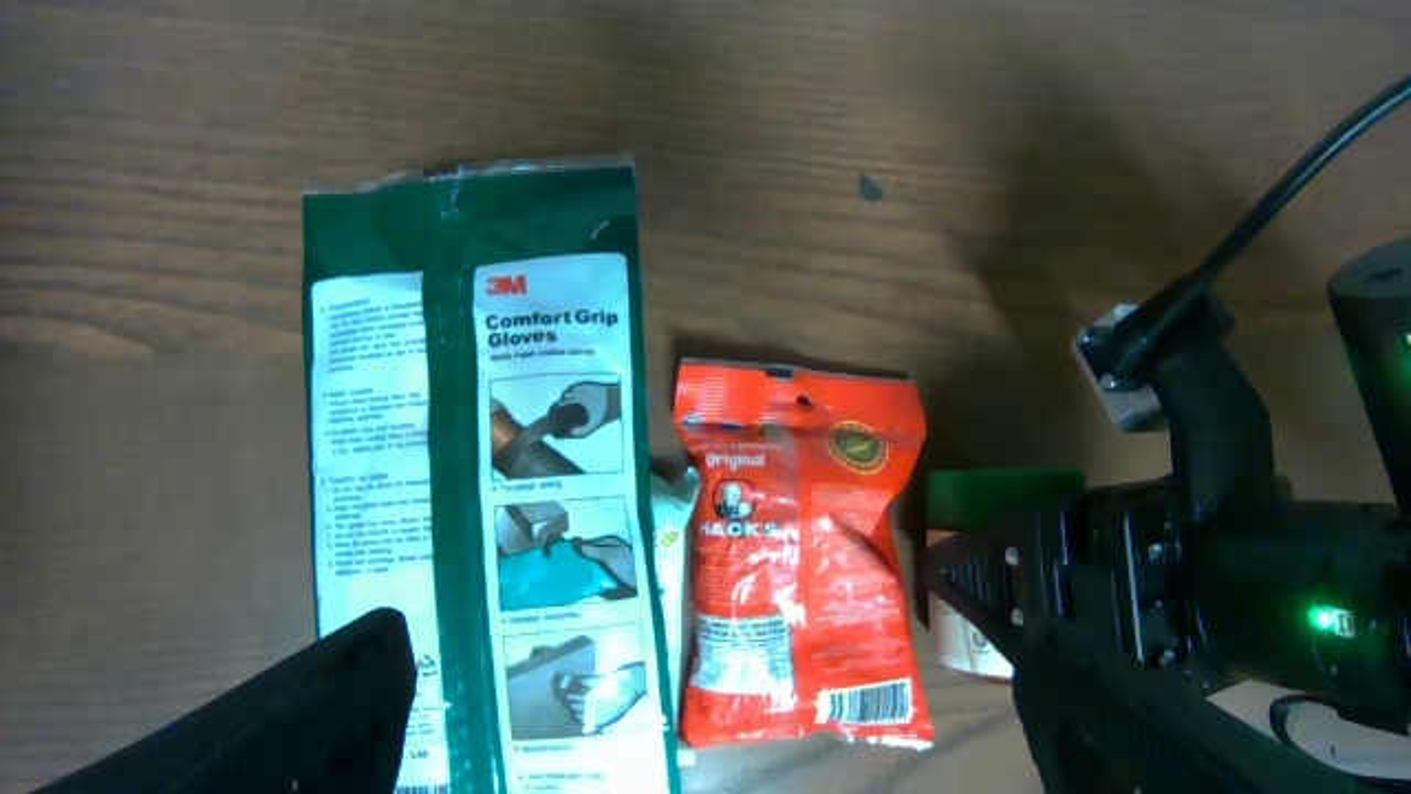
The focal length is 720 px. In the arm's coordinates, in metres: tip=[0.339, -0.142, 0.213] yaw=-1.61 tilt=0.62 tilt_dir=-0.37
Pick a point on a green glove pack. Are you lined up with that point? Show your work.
Green glove pack: at (497, 462)
Spot straight below the gripper: (600, 545)
Offset right in the image ≈ -0.039 m
Offset up in the image ≈ 0.030 m
Image right, in the arm's axes = (cos(yaw), sin(yaw)) = (cos(-1.61), sin(-1.61)) = (-0.039, -0.999)
Image up, in the arm's axes = (-sin(yaw), cos(yaw)) = (0.999, -0.039)
Move = offset right × image right + offset up × image up = -0.039 × (-0.039, -0.999) + 0.030 × (0.999, -0.039) = (0.031, 0.038) m
Target = tip + move = (0.339, -0.142) + (0.031, 0.038) = (0.370, -0.104) m
Distance to move = √(0.031² + 0.038²) = 0.049 m
Lined up (within 0.02 m)? 0.049 ≥ 0.02, so no
